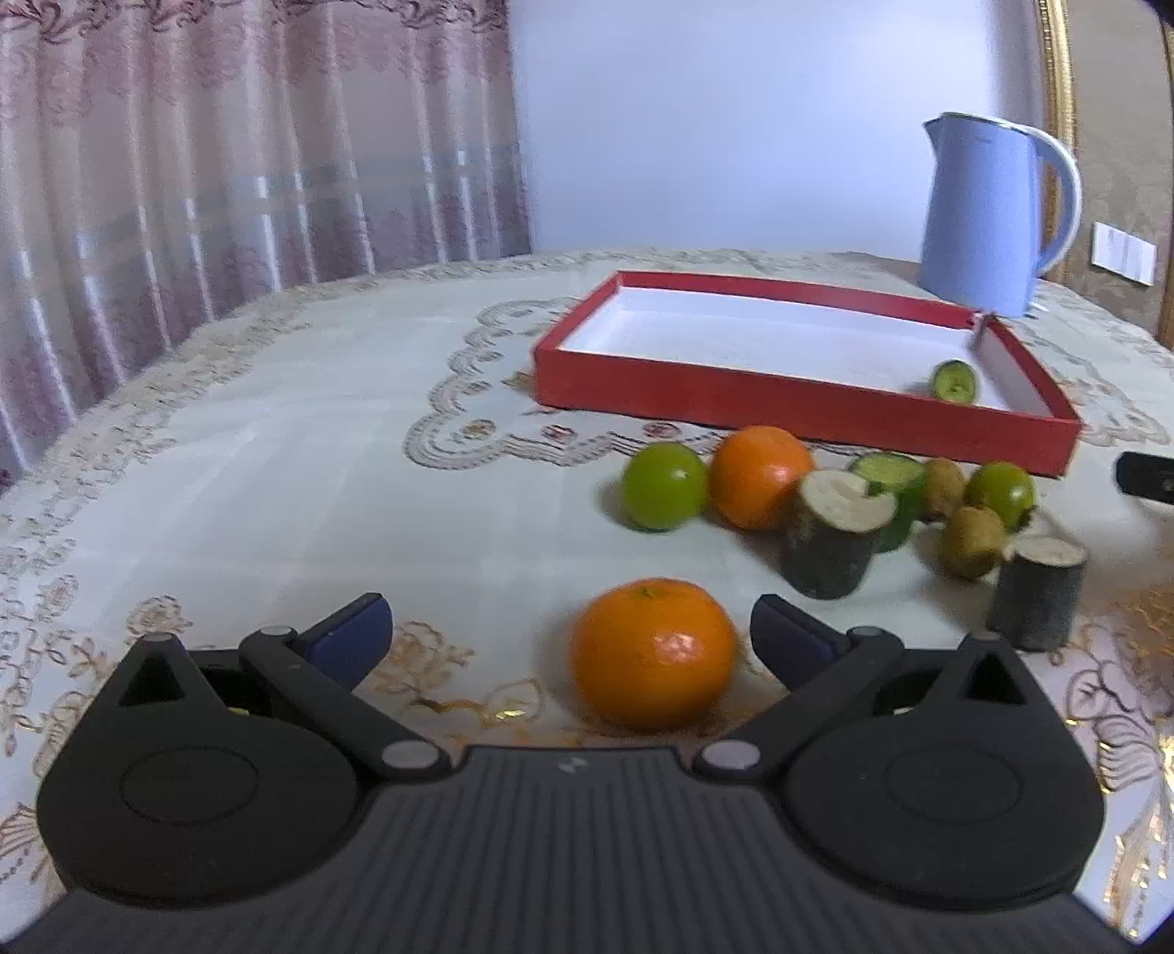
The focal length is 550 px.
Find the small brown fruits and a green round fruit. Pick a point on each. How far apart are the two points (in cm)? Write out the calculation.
Small brown fruits: at (971, 541), depth ≈ 16.3 cm
Green round fruit: at (662, 486), depth ≈ 19.8 cm
Gap in the image plane ≈ 11.6 cm
Depth gap = 19.8 − 16.3 = 3.5 cm
Distance = √(gap in the image plane² + depth gap²) = √(11.6² + 3.5²) = 12.1 cm
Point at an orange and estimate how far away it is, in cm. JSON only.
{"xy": [652, 653], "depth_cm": 12.3}
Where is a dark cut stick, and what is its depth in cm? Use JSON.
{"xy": [837, 533], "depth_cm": 15.9}
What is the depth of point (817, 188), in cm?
99.1
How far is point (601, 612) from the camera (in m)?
0.14
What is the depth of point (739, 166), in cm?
103.2
